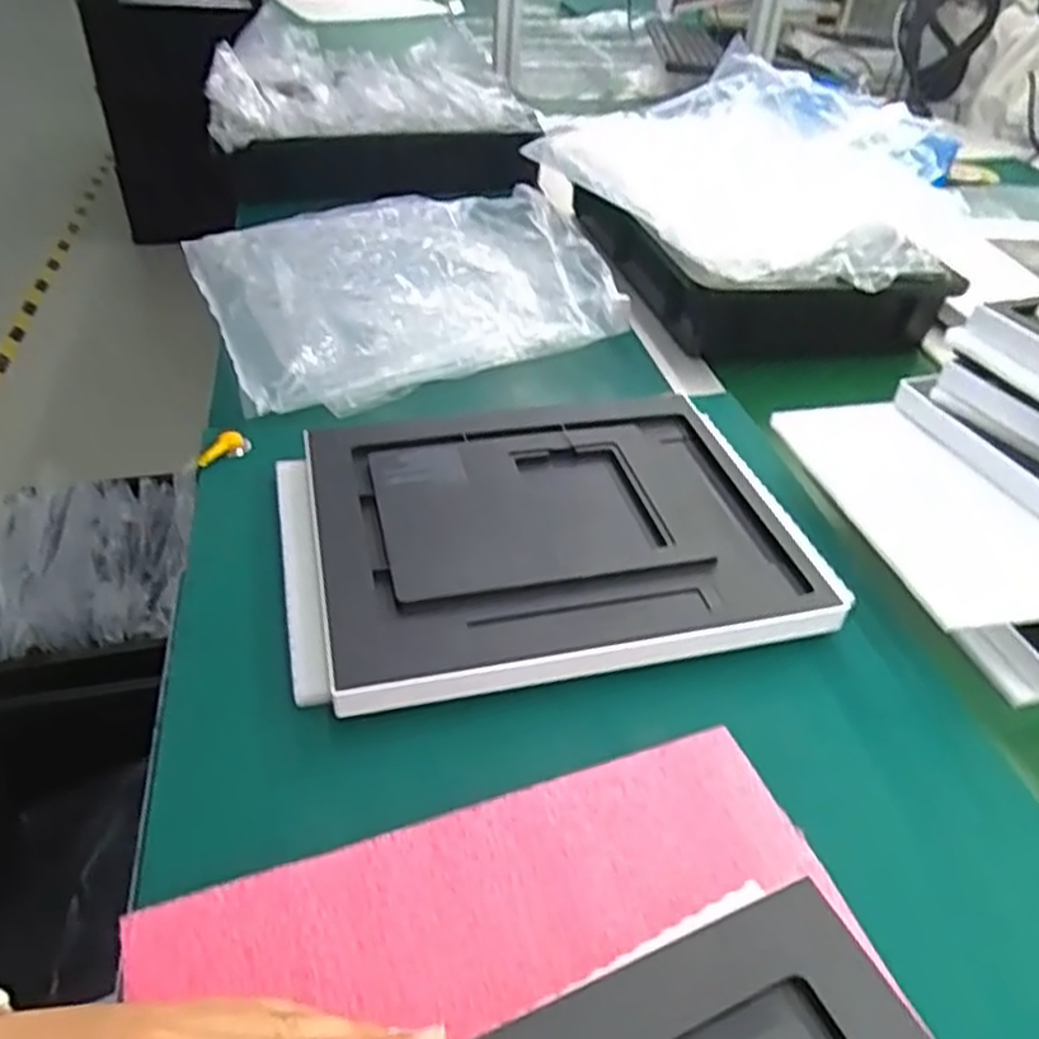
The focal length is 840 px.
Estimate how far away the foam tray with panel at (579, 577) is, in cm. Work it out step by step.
Edge pixels: (325, 650), (851, 595)
Physical span ≈ 35.1 cm
Apparent span = √((851 − 325)² + (650 − 595)²) = 529 px
Depth = focal length × physical span / apparent span = 840 × 35.1 / 529 = 55.7 cm
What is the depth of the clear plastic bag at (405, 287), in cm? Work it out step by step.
Edge pixels: (221, 338), (598, 253)
Physical span ≈ 39.0 cm
Apparent span = √((598 − 221)² + (338 − 253)²) = 386 px
Depth = focal length × physical span / apparent span = 840 × 39.0 / 386 = 84.9 cm
